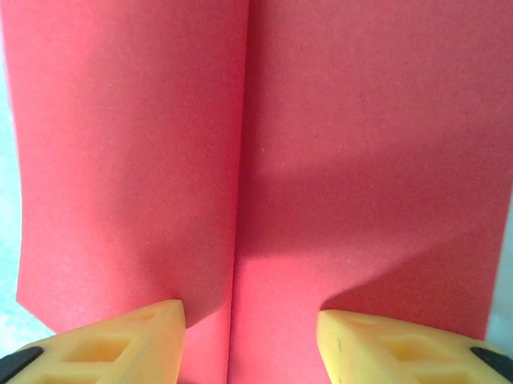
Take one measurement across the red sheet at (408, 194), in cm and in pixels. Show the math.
Real span ≈ 5.3 cm
Endpoints: (241, 185), (507, 200)
Span in the image = √((507 - 241)² + (200 - 185)²) = 266 px
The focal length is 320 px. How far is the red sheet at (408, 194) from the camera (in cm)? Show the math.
Distance = focal length × real span / span in the image = 320 × 5.3 / 266 = 6.4 cm
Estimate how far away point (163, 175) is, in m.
0.078
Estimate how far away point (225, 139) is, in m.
0.074
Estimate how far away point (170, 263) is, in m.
0.086
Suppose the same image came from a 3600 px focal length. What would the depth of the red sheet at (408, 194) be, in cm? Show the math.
Distance = focal length × real span / span in the image = 3600 × 5.3 / 266 = 71.7 cm
